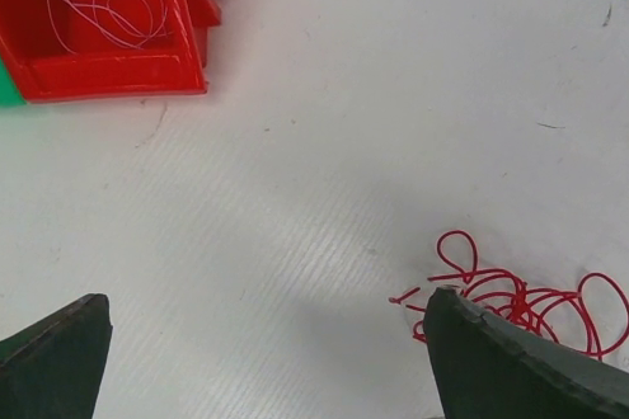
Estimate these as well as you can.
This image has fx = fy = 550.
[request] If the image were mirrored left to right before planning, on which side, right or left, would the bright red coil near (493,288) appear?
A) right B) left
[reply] B) left
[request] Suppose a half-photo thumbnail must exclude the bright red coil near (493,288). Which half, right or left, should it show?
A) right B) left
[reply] B) left
